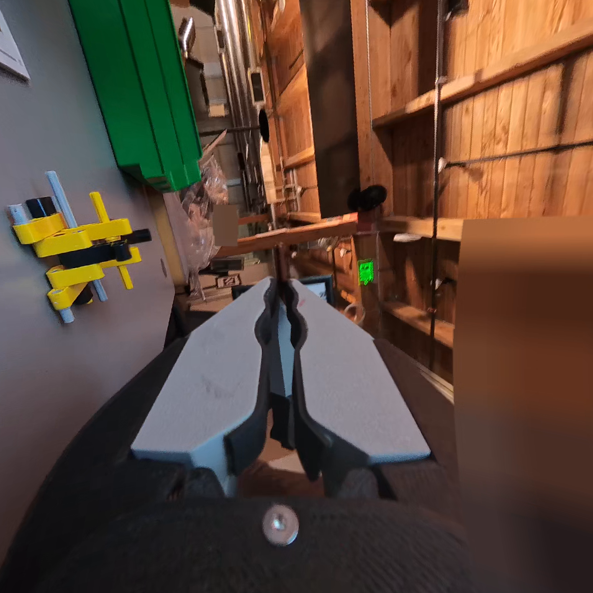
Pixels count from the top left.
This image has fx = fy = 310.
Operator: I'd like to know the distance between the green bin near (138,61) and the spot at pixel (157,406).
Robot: about 1.4 ft
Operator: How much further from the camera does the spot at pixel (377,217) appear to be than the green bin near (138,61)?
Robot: about 13.3 ft
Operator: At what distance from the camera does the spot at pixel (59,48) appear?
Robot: about 0.9 ft
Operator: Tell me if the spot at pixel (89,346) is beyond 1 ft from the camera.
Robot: no
